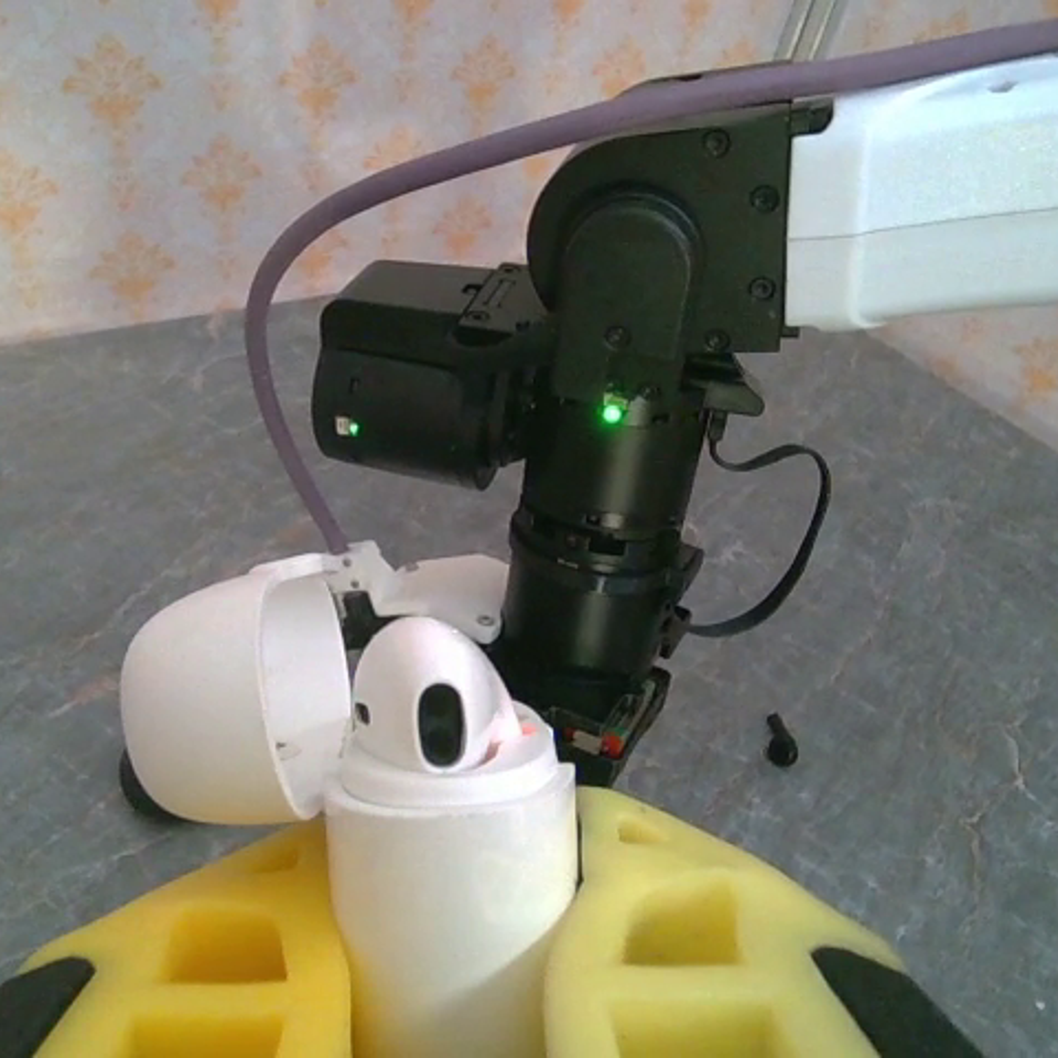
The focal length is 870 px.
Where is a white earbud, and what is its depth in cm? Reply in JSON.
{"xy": [435, 710], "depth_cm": 6.6}
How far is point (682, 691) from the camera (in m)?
0.450
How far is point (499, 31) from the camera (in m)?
0.662
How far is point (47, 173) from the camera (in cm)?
55.5
